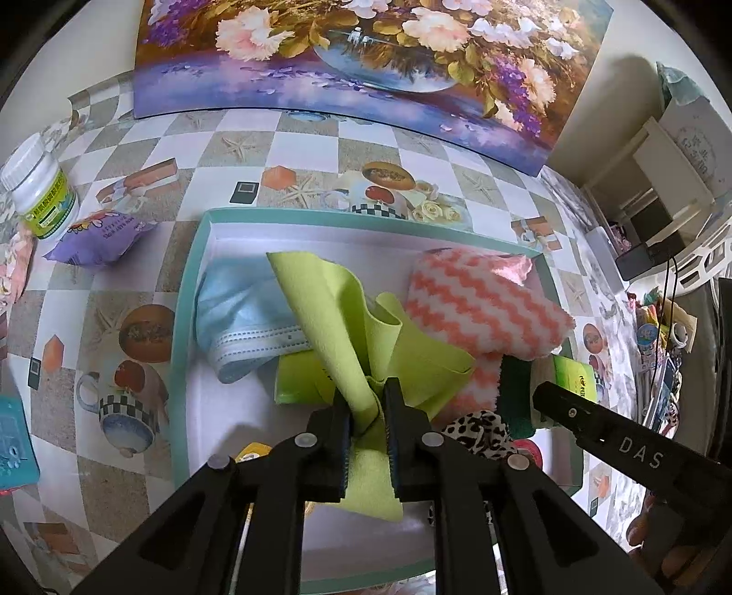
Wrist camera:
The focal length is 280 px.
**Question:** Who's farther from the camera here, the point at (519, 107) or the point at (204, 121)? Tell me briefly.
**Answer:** The point at (519, 107), I'd say.

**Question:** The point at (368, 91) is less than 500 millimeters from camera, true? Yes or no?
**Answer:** Yes

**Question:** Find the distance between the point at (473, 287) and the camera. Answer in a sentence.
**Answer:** I'd estimate 161 millimeters.

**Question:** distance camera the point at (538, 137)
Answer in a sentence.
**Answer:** It's roughly 293 millimeters from the lens.

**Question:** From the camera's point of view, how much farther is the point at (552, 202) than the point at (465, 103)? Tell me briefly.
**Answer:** Around 75 millimeters deeper.

